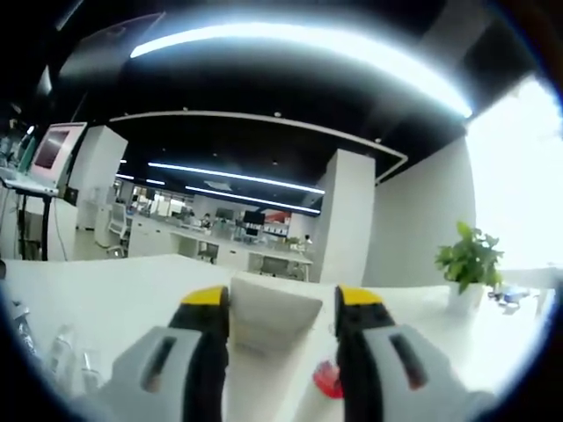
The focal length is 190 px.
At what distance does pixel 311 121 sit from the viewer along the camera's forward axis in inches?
95.84

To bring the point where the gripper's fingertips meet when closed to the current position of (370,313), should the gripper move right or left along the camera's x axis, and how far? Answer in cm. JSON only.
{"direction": "right", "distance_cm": 3.4}

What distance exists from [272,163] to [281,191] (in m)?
1.074

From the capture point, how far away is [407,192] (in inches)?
99.34

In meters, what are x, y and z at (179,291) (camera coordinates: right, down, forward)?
(-0.294, 0.243, 0.438)

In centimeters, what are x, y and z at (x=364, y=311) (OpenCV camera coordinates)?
(4.3, 5.2, 7.5)

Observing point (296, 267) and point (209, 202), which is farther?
point (209, 202)

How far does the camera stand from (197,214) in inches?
182.26

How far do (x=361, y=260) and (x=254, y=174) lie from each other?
315.7cm

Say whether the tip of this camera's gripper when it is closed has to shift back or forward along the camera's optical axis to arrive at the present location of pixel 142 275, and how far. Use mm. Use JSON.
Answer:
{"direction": "forward", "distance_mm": 309}

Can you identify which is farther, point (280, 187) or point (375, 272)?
point (280, 187)

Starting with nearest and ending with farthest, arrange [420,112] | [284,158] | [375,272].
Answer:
[420,112], [375,272], [284,158]

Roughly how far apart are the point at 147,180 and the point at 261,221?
12.567 feet

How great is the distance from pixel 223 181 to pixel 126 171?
336.5cm

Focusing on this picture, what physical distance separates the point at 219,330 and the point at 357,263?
2797 millimetres

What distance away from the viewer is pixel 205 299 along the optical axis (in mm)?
81

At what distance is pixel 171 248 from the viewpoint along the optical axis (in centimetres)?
220.7

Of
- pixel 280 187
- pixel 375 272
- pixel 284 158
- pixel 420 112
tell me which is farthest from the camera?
pixel 280 187

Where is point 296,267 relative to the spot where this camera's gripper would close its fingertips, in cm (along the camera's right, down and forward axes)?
(24.1, 88.7, 267.6)

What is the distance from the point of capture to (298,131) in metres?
2.710

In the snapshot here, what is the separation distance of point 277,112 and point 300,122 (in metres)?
0.359

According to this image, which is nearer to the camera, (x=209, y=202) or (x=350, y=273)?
(x=350, y=273)

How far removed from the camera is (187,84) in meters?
1.923

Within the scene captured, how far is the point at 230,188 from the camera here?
474.5 centimetres

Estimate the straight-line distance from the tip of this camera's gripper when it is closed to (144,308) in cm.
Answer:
37.3

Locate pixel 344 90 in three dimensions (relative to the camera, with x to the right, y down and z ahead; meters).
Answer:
(0.762, -1.392, 1.765)

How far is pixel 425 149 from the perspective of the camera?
212.2 centimetres
